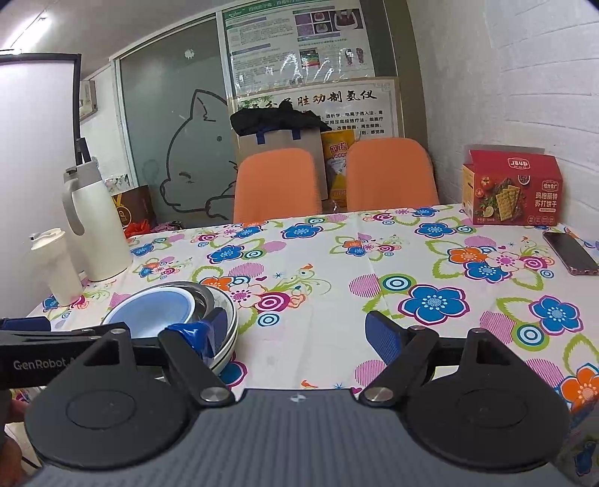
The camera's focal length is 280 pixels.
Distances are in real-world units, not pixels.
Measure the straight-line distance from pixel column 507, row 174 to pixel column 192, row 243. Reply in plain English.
Roughly 71.3 cm in a straight line.

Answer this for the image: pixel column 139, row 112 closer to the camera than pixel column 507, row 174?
No

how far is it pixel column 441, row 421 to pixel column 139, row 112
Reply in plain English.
Estimated: 208.7 cm.

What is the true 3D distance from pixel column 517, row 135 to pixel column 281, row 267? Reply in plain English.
approx 72.1 cm

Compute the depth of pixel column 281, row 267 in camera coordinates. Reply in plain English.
It's 46.5 cm away.

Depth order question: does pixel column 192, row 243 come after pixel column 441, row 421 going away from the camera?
Yes

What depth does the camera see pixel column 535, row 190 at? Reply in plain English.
Roughly 41.6 cm.

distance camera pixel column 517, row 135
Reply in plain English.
About 55.0 cm from the camera.

